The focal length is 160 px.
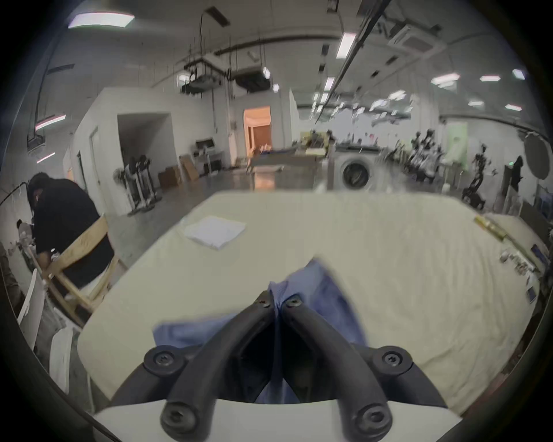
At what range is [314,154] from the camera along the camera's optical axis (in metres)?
1.624

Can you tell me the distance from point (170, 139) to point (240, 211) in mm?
5106

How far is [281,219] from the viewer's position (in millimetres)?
674

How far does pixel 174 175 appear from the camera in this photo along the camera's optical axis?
4222mm

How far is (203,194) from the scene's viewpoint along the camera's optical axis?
3.387 m

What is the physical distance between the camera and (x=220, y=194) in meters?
1.034

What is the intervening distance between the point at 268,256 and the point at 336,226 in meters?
0.298

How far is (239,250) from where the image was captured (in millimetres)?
497

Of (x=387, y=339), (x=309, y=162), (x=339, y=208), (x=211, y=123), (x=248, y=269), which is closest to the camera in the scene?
(x=387, y=339)

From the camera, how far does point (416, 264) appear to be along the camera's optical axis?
373 mm

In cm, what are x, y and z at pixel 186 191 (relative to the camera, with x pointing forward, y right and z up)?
(366.3, -227.4, 74.8)

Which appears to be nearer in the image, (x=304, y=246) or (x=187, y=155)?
(x=304, y=246)

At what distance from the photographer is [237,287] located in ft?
1.212

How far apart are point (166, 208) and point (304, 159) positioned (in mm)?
2740

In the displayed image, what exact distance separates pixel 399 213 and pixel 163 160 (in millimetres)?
5935

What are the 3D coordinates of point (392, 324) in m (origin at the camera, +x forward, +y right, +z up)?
(0.242, 0.245, -0.218)

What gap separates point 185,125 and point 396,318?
6180mm

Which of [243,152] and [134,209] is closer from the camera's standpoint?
[134,209]

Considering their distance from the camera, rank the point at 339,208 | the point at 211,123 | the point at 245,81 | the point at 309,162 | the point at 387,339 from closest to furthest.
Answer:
the point at 387,339 → the point at 339,208 → the point at 309,162 → the point at 245,81 → the point at 211,123

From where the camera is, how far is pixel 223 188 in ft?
12.243

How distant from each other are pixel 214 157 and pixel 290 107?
11.872ft

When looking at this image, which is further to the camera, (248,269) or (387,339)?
(248,269)

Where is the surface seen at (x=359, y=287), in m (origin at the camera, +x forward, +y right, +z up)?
(0.347, 0.203, -0.162)
